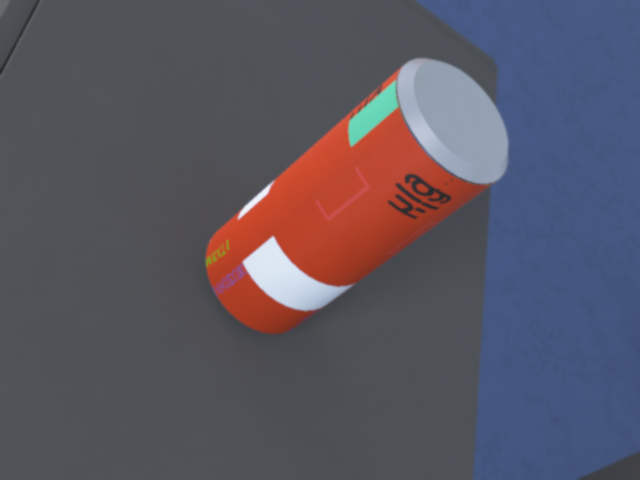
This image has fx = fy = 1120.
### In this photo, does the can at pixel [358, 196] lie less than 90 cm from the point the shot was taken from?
yep

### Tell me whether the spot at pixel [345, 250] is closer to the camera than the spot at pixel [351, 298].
yep

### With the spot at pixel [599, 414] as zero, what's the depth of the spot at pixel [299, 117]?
-259.3 cm

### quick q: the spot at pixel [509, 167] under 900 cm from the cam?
yep

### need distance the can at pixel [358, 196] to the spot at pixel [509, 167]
315.6 cm

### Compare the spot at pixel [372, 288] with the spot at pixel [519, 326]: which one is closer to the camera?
the spot at pixel [372, 288]

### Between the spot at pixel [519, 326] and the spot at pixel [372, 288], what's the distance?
265.6 cm

